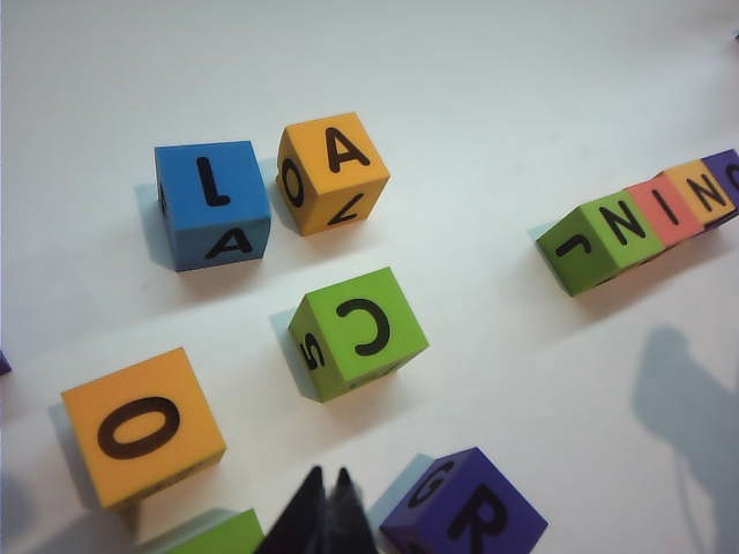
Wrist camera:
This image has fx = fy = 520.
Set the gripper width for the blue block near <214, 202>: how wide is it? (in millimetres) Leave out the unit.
52
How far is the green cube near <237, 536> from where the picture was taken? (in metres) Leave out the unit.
0.212
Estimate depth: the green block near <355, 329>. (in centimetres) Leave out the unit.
26.6
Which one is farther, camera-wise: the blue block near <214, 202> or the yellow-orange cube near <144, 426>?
blue block
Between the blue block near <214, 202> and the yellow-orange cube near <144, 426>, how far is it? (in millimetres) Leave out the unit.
115
